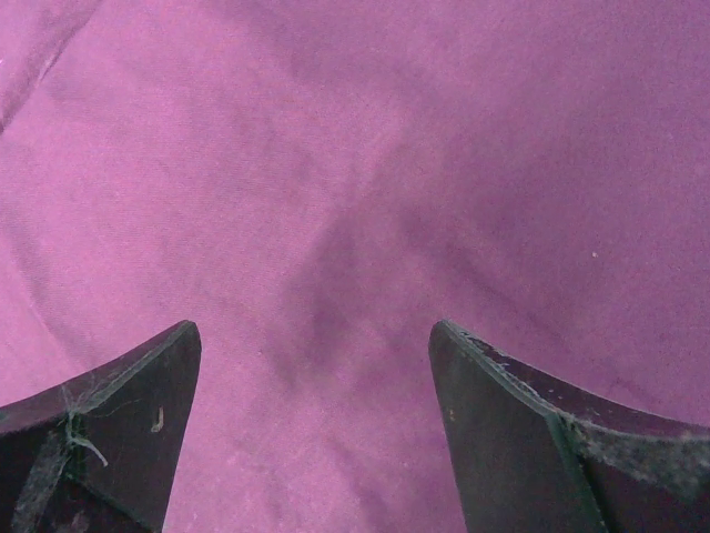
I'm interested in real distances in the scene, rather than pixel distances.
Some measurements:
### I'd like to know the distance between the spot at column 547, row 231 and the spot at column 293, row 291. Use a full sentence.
A straight line from the spot at column 547, row 231 to the spot at column 293, row 291 would be 116mm long.

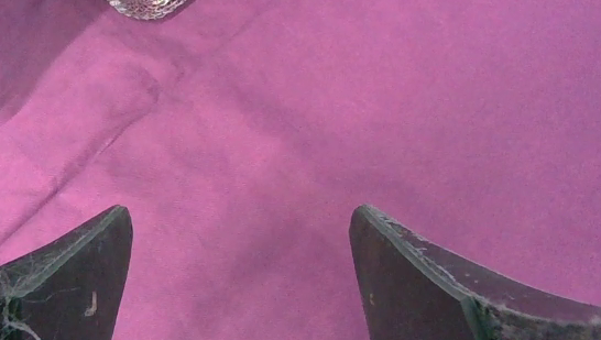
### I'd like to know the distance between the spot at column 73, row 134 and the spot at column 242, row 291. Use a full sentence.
A straight line from the spot at column 73, row 134 to the spot at column 242, row 291 would be 153mm long.

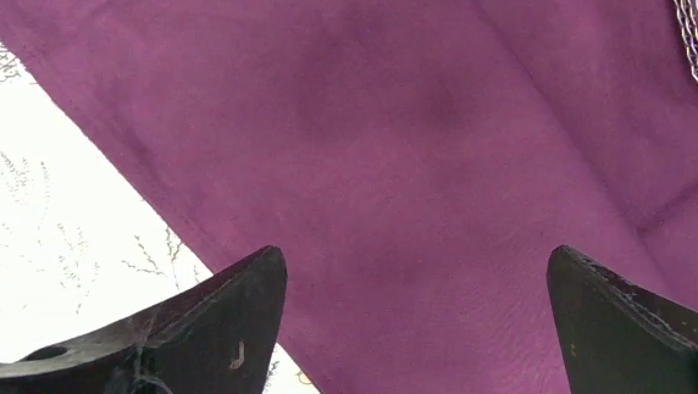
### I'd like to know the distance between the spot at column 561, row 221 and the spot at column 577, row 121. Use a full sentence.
A straight line from the spot at column 561, row 221 to the spot at column 577, row 121 would be 52mm long.

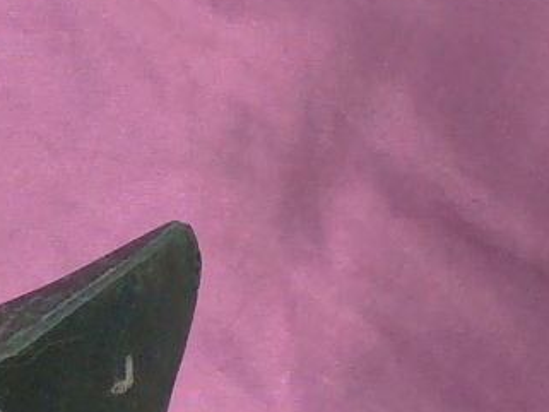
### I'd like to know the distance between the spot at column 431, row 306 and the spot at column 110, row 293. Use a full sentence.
A straight line from the spot at column 431, row 306 to the spot at column 110, row 293 would be 180mm long.

